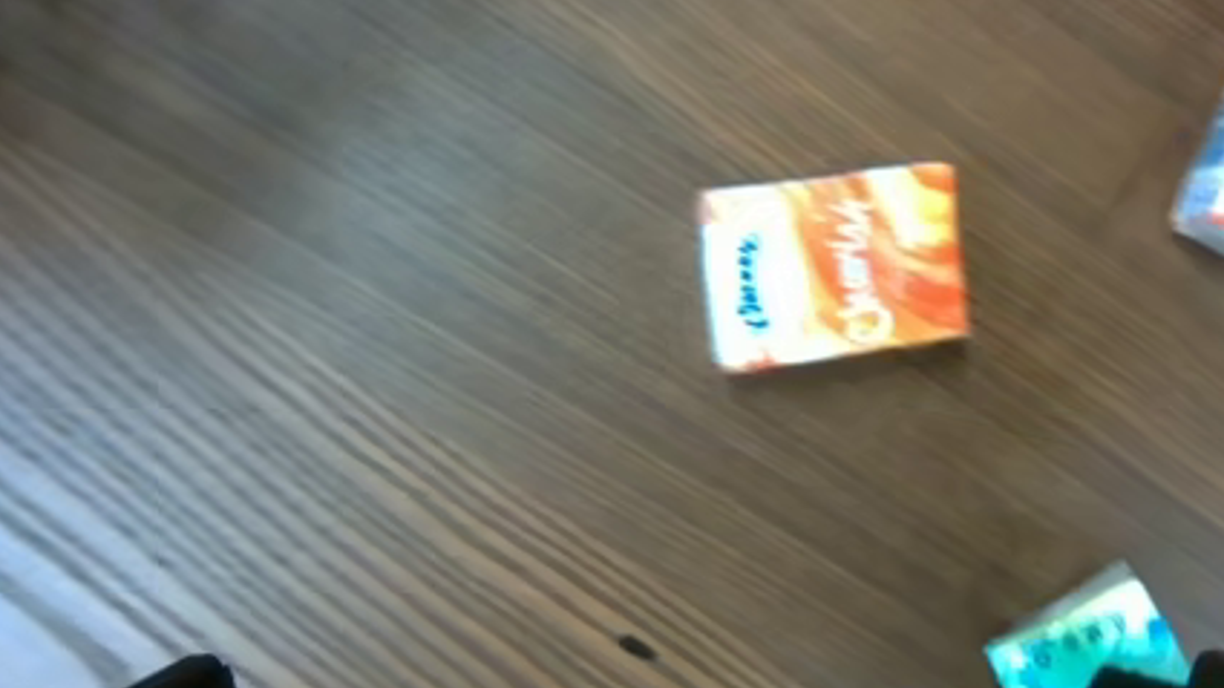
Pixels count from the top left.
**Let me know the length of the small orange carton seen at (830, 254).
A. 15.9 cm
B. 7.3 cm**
B

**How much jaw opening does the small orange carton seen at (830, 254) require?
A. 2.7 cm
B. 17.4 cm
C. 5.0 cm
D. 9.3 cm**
C

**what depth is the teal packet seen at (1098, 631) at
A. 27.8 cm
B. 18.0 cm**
A

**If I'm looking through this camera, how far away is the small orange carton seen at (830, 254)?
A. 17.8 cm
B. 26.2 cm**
B

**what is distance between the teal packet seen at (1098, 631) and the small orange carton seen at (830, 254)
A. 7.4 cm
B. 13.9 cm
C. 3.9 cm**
B

